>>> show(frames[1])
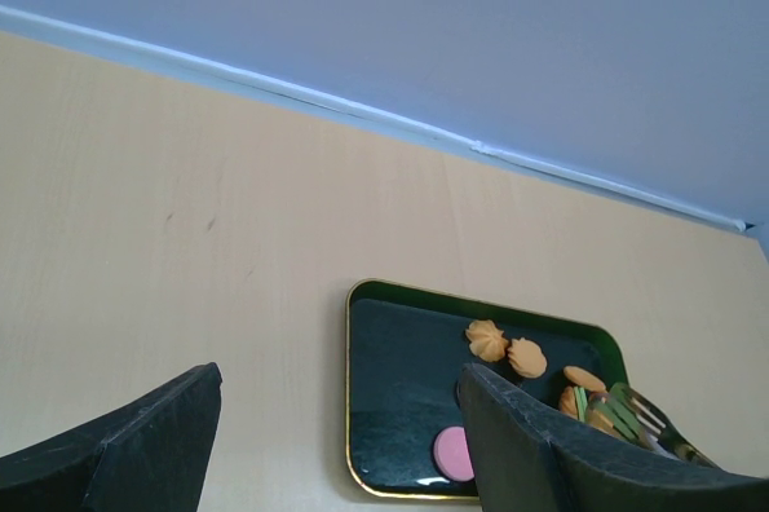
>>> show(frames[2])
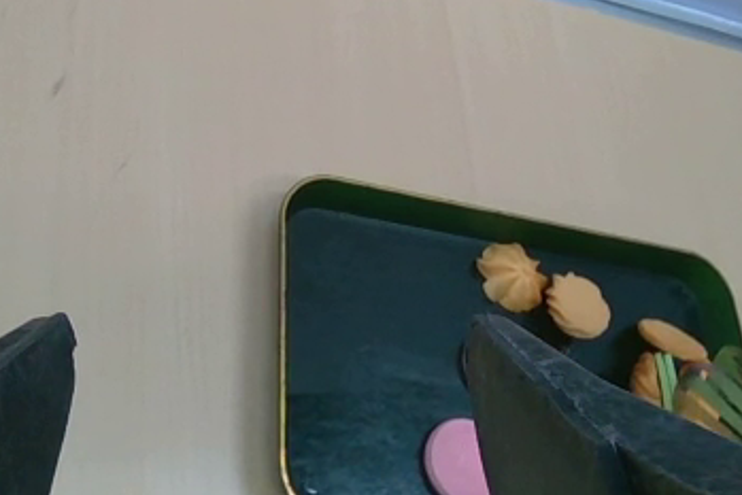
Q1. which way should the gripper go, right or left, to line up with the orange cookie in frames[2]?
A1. Right.

